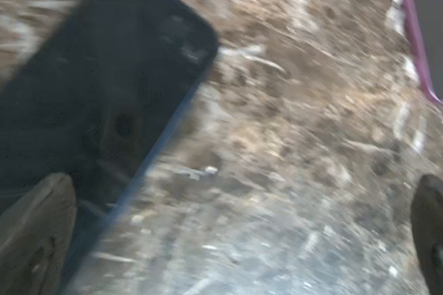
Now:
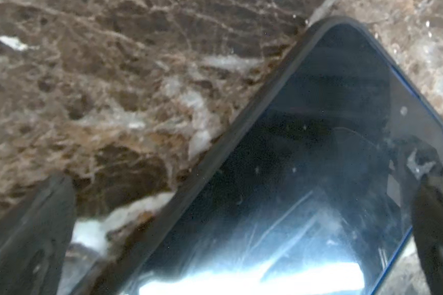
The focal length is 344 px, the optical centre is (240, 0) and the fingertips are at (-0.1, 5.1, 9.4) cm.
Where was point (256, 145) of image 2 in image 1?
[62, 44]
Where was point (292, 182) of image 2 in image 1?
[92, 68]
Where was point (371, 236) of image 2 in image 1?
[159, 100]
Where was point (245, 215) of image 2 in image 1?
[55, 90]
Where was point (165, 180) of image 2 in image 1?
out of view
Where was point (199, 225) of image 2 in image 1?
[19, 99]
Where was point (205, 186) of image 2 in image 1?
[23, 71]
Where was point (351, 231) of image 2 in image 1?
[143, 98]
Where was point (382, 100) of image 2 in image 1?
[159, 13]
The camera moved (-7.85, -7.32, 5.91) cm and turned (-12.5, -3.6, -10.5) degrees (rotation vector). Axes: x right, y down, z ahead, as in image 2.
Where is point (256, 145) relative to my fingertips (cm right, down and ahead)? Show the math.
Match in image 1: (62, 44)
Lens distortion: small
Without the rotation = (62, 44) rotated by (12.5, 3.6, 10.5) degrees = (89, -62)
Shift in y = -62 - 145 = -207 px
Pixels from centre = -62 - 0 = -62 px
Depth = (focal length * move down - pixels from centre * move ahead) / shift = (344 * (-7.32) - (-62) * 5.91) / (-207) = (-2518.08 - (-366.42)) / (-207) = -2151.66 / (-207) = 10.4 cm
Right of the camera: about 0.5 cm
Down from the camera: about 4.1 cm
Offset = (right, down, depth) - fingertips = (0.5, 4.1, 10.4) - (-0.1, 5.1, 9.4) = (0.6, -1.0, 1.0) cm
Between the fingers? maybe
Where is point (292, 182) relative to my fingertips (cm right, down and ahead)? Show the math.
Match in image 1: (92, 68)
Lens distortion: small
Without the rotation = (92, 68) rotated by (12.5, 3.6, 10.5) degrees = (116, -33)
Shift in y = -33 - 182 = -215 px
Pixels from centre = -33 - 0 = -33 px
Depth = (focal length * move down - pixels from centre * move ahead) / shift = (344 * (-7.32) - (-33) * 5.91) / (-215) = (-2518.08 - (-195.03)) / (-215) = -2323.05 / (-215) = 10.8 cm
Right of the camera: about 1.6 cm
Down from the camera: about 5.4 cm
Offset = (right, down, depth) - fingertips = (1.6, 5.4, 10.8) - (-0.1, 5.1, 9.4) = (1.7, 0.3, 1.4) cm
Between the fingers? maybe
